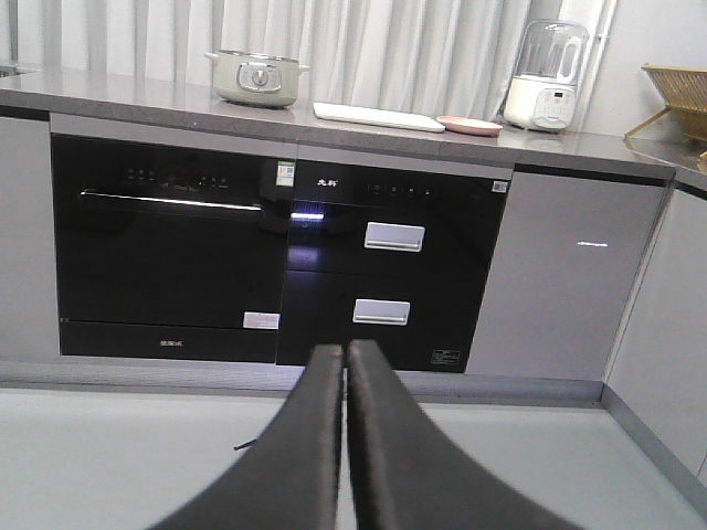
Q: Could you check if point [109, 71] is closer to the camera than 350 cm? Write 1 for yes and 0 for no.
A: 1
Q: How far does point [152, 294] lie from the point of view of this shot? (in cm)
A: 147.9 cm.
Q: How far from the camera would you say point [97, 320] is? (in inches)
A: 58.7 in.
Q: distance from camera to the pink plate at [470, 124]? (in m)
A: 1.638 m.
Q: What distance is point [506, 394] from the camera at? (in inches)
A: 69.4 in.
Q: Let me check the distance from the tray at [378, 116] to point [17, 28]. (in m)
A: 1.218 m.
